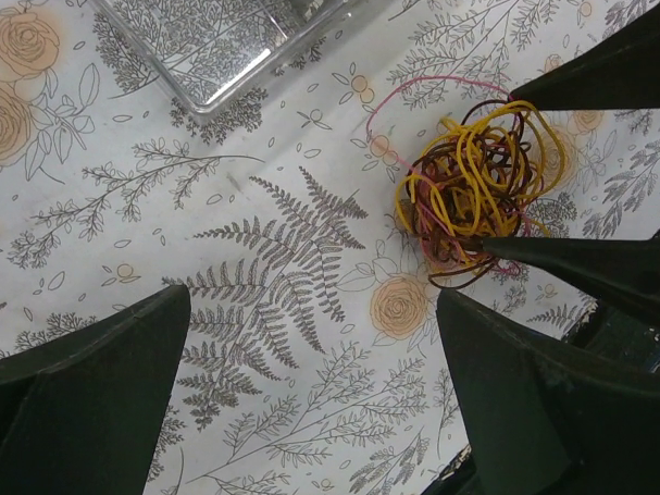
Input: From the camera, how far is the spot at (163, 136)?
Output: about 8.4 inches
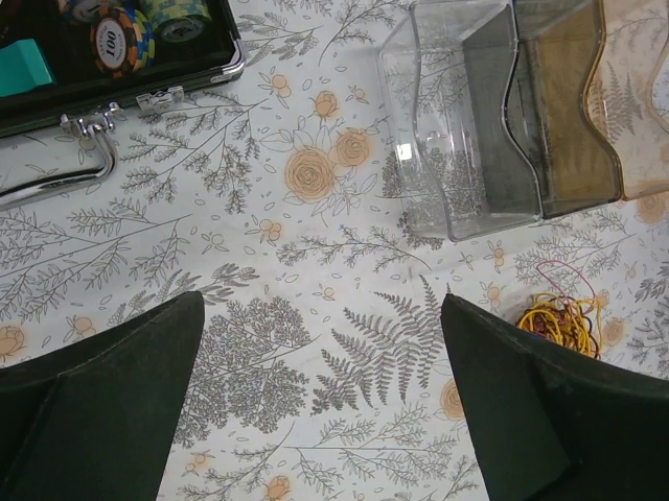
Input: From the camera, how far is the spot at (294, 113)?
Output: about 12.2 inches
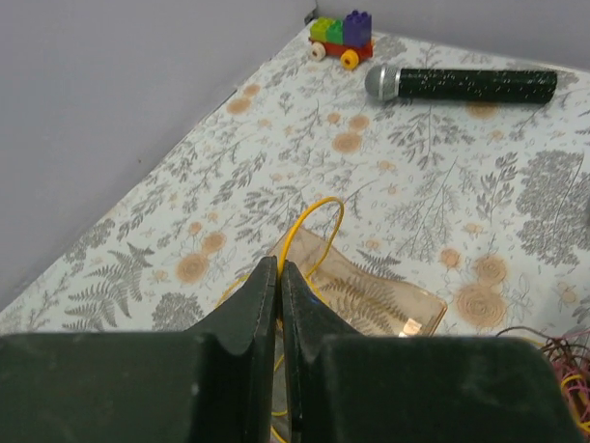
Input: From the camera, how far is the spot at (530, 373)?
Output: about 1.3 inches
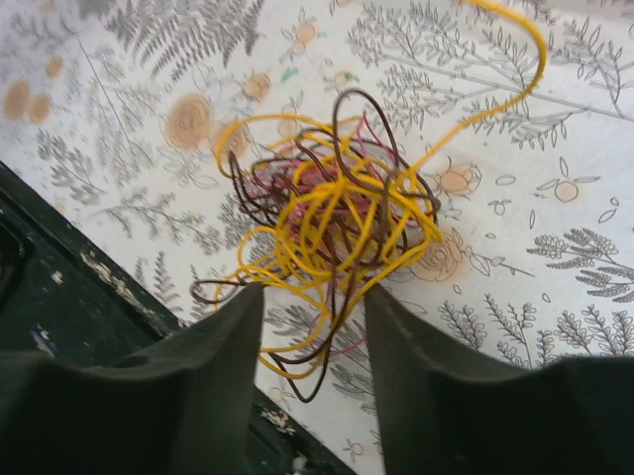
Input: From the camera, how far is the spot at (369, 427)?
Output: about 7.6 inches
